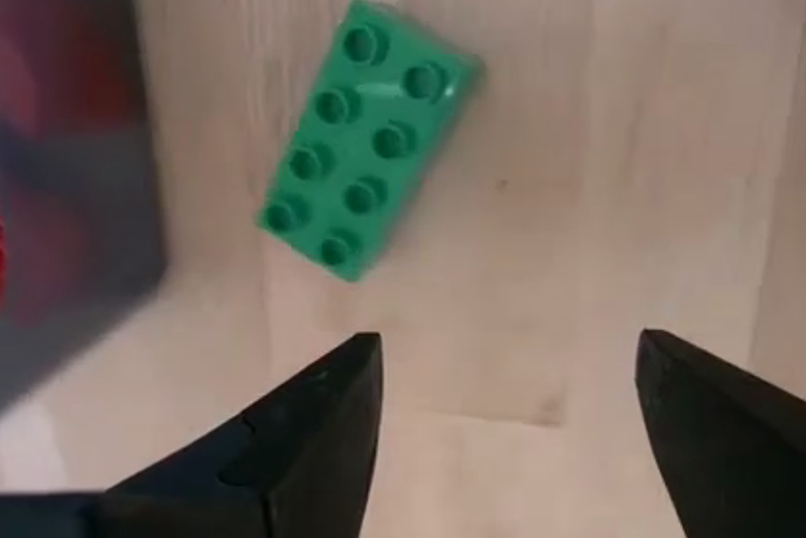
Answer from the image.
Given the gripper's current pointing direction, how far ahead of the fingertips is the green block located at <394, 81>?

0.05m

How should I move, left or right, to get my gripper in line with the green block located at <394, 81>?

left

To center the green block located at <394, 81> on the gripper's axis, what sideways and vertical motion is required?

0.03m left, 0.04m up

